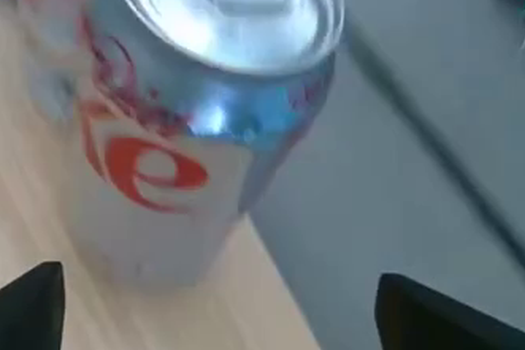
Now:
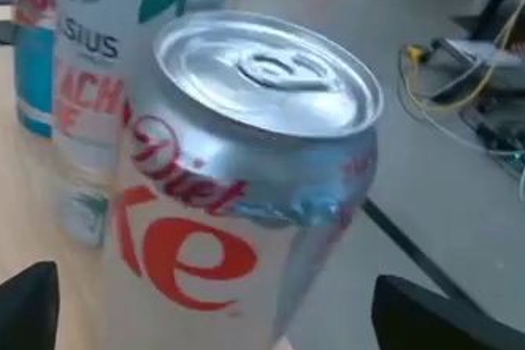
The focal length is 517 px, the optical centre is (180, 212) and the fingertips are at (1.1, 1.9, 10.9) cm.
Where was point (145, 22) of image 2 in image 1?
out of view
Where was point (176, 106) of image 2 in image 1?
[133, 31]
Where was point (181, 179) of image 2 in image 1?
[136, 104]
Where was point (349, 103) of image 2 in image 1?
[311, 22]
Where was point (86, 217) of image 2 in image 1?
[57, 94]
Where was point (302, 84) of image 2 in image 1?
[260, 6]
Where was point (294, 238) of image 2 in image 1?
[244, 158]
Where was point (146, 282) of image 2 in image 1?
[109, 183]
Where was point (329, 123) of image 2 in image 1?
[285, 50]
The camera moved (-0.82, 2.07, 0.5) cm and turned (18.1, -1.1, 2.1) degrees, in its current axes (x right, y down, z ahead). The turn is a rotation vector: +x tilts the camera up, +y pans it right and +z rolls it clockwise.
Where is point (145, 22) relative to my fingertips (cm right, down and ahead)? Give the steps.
In image 1: out of view, so can't triangulate
Estimated depth ≈ 15.2 cm
Right of the camera = (x − centre x) × depth / focal length = (145 − 180) × 15.2 / 517 = -1.0 cm
Down from the camera = (y − centre y) × depth / focal length = (22 − 212) × 15.2 / 517 = -5.6 cm
Offset = (right, down, depth) − fingertips = (-1.0, -5.6, 15.2) − (1.1, 1.9, 10.9) = (-2.1, -7.5, 4.3) cm
Between the fingers? no
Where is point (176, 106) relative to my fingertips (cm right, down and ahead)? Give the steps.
In image 1: (133, 31)
Lens distortion: small
With the camera's turn undone = (133, 31) rotated by (-18.1, 1.1, -2.1) degrees = (142, 203)
Disparity in y = 203 − 106 = 97 px
Pixels from centre = 203 − 212 = -9 px
Depth = (focal length × move down − pixels from centre × move ahead) / disparity = (517 × 2.07 − (-9) × 0.5) / 97 = (1070.19 − (-4.5)) / 97 = 1074.69 / 97 = 11.1 cm
Right of the camera = (x − centre x) × depth / focal length = (176 − 180) × 11.1 / 517 = -0.1 cm
Down from the camera = (y − centre y) × depth / focal length = (106 − 212) × 11.1 / 517 = -2.3 cm
Offset = (right, down, depth) − fingertips = (-0.1, -2.3, 11.1) − (1.1, 1.9, 10.9) = (-1.2, -4.2, 0.2) cm
Between the fingers? no
